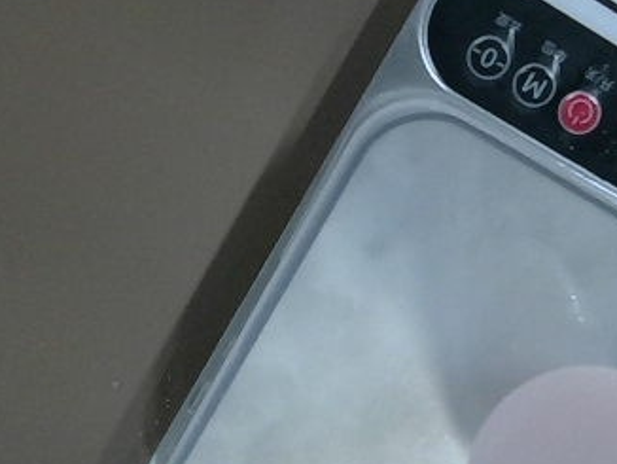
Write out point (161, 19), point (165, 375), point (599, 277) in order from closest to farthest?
point (599, 277) < point (161, 19) < point (165, 375)

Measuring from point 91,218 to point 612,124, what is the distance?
150 millimetres

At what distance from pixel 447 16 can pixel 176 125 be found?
0.084m

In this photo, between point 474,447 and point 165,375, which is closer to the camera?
point 474,447

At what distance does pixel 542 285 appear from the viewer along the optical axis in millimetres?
223

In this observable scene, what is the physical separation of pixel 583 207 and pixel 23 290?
0.532 ft

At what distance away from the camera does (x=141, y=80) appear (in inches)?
10.04

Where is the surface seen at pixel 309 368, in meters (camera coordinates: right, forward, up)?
(0.001, 0.232, -0.035)

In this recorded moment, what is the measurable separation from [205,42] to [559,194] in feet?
0.354

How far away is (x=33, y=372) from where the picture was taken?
27.5 cm

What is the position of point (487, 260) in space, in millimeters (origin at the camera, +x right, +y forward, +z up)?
(46, 223, -7)

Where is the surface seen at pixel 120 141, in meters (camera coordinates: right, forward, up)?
(-0.053, 0.259, 0.026)

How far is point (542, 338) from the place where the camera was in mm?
226

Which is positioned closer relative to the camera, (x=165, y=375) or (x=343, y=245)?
(x=343, y=245)

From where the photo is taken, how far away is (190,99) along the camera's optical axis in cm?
25.5

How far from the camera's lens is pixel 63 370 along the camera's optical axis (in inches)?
10.82

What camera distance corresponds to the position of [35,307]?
27.1 centimetres

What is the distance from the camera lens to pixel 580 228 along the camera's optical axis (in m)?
0.219

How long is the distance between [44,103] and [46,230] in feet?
0.120

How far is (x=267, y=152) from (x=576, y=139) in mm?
88

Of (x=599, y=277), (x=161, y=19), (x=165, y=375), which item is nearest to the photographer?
(x=599, y=277)

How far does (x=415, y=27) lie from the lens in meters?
0.225

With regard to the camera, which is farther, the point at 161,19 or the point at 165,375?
the point at 165,375
